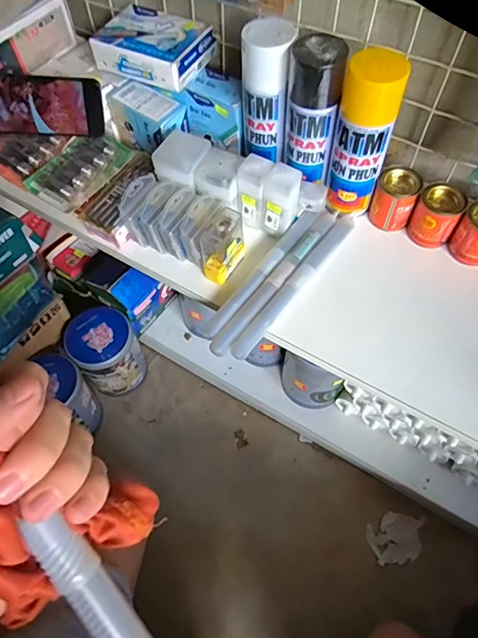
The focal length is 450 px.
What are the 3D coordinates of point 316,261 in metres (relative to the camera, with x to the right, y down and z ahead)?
(0.102, -0.076, 0.585)

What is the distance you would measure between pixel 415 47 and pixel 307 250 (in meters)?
0.26

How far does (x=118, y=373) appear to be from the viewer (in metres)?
0.80

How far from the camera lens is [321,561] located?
733mm

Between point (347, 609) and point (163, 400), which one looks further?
point (163, 400)

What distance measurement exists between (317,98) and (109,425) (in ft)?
2.17

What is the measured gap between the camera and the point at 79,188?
0.61m

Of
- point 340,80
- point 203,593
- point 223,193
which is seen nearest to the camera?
point 340,80

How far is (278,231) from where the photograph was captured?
0.60 m

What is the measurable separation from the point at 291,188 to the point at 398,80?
157 millimetres

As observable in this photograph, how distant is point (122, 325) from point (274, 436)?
0.35 meters

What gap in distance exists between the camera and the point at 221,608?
0.68 meters

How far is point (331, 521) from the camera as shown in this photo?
29.92 inches

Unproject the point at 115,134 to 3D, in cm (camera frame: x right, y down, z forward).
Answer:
(-19.0, -28.2, 68.2)

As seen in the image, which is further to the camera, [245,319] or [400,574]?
[400,574]

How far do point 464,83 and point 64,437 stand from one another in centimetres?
57.0

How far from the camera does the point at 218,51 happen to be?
0.65 m

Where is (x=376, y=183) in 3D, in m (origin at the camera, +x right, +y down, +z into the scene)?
(0.182, -0.180, 0.590)

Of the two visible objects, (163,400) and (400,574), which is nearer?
(400,574)

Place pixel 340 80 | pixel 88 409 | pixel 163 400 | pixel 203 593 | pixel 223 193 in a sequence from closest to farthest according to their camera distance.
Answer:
pixel 340 80
pixel 223 193
pixel 203 593
pixel 88 409
pixel 163 400

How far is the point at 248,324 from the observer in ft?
1.78

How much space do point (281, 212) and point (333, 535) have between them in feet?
1.78

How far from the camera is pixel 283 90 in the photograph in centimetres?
53.9
